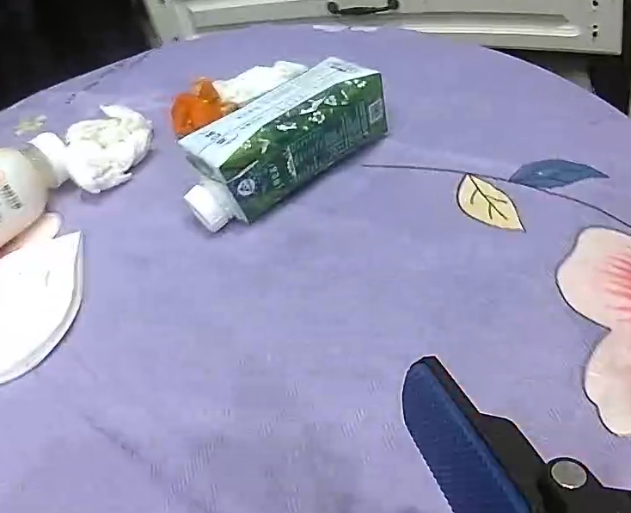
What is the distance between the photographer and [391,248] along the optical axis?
0.875 ft

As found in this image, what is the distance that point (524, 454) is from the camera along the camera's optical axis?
0.277 ft

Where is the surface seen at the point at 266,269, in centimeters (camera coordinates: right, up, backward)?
(-2.5, -0.7, -27.0)

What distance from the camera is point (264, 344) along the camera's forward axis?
9.35 inches

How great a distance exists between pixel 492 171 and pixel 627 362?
0.140 metres

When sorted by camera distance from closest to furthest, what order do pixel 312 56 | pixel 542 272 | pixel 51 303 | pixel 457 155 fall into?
1. pixel 542 272
2. pixel 51 303
3. pixel 457 155
4. pixel 312 56

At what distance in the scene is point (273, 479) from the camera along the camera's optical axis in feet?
0.623

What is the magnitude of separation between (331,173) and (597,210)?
0.528ft

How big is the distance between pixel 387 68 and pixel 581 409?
30.3 cm

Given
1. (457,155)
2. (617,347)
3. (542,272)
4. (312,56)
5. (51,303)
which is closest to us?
(617,347)

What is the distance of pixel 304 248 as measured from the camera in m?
0.278

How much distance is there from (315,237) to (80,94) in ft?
1.151

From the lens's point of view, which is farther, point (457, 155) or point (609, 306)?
point (457, 155)

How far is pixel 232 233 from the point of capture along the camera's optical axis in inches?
11.64

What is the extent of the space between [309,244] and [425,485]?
0.141m

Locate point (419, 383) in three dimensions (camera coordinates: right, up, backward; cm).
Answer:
(2.3, -2.7, -11.2)

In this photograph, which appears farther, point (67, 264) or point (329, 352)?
point (67, 264)

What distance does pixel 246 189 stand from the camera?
279 millimetres

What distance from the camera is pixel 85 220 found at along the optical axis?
0.327 m

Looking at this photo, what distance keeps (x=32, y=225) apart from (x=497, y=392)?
315mm

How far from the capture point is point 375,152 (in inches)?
12.87

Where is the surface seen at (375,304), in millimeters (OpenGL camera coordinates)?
(28, -22, -244)
